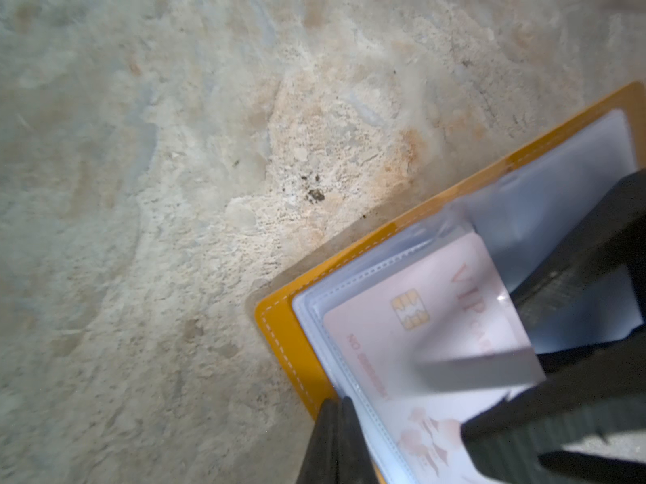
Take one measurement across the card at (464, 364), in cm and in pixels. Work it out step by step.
Physical size ≈ 5.3 cm
Edges: (377, 414), (524, 331)
Size in the image = √((524 - 377)² + (414 - 331)²) = 169 px
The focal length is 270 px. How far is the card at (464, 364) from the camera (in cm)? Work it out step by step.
Depth = focal length × physical size / size in the image = 270 × 5.3 / 169 = 8.5 cm
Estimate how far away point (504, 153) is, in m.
0.123
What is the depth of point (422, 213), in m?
0.110
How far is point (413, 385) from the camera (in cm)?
8.8
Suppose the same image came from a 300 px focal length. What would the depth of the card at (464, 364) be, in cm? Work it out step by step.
Depth = focal length × physical size / size in the image = 300 × 5.3 / 169 = 9.4 cm
